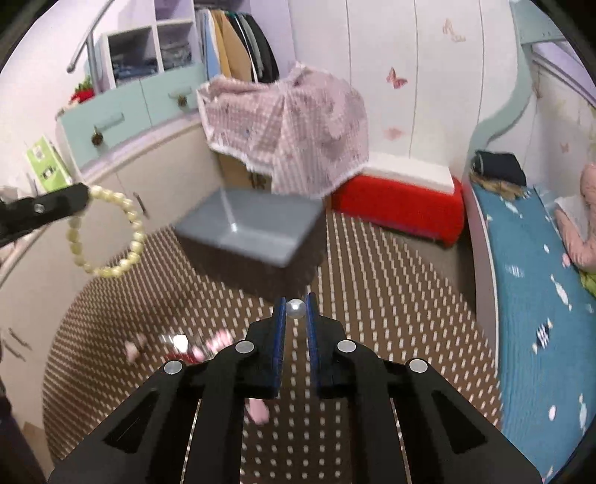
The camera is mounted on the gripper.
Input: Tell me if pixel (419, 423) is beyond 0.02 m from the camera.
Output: Yes
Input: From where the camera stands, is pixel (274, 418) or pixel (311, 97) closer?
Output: pixel (274, 418)
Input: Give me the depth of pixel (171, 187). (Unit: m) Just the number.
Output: 0.874
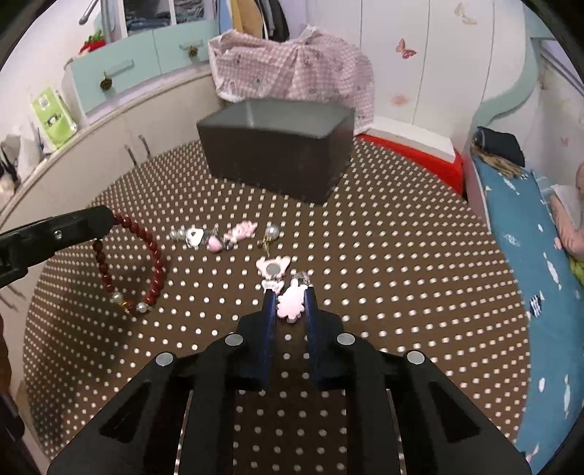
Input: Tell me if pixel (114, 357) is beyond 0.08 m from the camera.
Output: Yes
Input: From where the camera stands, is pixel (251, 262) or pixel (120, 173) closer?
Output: pixel (251, 262)
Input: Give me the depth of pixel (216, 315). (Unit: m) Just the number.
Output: 0.143
